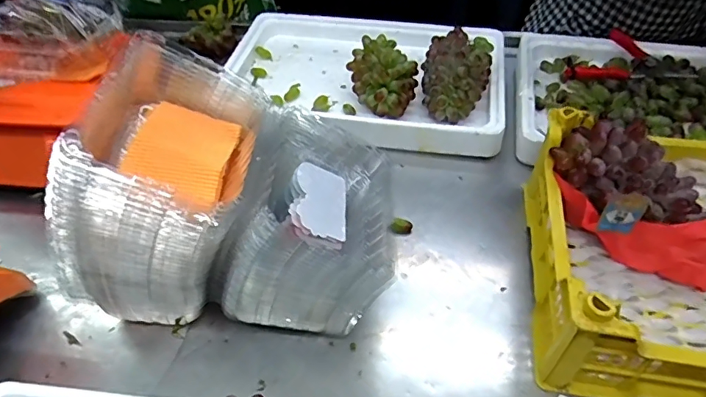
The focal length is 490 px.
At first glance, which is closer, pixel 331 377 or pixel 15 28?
pixel 331 377

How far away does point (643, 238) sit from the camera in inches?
20.56

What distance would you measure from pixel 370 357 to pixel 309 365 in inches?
2.65

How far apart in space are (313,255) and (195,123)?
188mm

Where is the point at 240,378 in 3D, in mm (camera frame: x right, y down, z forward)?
(-122, 195, 533)

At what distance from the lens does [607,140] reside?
552 mm

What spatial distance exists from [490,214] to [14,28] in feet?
2.384

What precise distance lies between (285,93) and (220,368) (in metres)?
0.524

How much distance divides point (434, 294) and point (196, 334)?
0.285 m

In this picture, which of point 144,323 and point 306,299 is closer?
point 306,299

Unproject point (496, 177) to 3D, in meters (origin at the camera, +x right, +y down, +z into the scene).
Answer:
(0.222, -0.032, 0.758)

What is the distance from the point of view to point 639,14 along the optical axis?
3.056ft

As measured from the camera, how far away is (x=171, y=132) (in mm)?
501

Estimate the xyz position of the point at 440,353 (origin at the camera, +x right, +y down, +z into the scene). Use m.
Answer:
(0.096, 0.172, 0.544)

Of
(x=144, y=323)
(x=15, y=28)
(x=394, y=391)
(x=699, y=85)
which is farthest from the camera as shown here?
(x=699, y=85)

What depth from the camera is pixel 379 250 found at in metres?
0.512

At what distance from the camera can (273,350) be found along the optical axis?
0.558m

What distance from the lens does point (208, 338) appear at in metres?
0.569

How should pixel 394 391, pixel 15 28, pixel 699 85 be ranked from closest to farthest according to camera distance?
pixel 394 391 → pixel 15 28 → pixel 699 85

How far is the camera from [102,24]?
74.1 centimetres

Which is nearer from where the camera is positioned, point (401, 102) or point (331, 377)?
point (331, 377)

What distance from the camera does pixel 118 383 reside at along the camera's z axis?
52.9 centimetres

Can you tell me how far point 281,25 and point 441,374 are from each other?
0.791 meters
